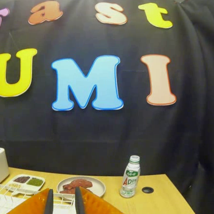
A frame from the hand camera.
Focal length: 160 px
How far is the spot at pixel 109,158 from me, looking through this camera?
74.7 centimeters

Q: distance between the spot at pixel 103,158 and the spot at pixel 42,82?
52.6 centimeters

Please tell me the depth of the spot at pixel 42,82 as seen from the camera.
73.3 centimeters

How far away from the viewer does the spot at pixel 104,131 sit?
74.8 centimeters

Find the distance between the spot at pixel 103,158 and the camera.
74.5 centimeters

